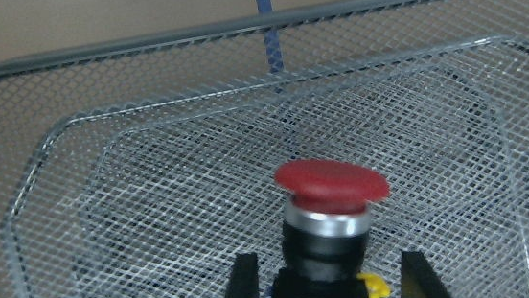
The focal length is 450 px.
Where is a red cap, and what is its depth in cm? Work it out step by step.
Pixel: (327, 186)
Edge pixels: (283, 186), (388, 186)
Apparent size = 388 - 283 = 105 px
Real size ~ 4.0 cm
Depth = focal length * real size / apparent size = 450 * 4.0 / 105 = 17.1 cm
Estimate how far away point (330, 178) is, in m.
0.16
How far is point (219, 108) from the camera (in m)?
0.31
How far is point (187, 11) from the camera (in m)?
0.32
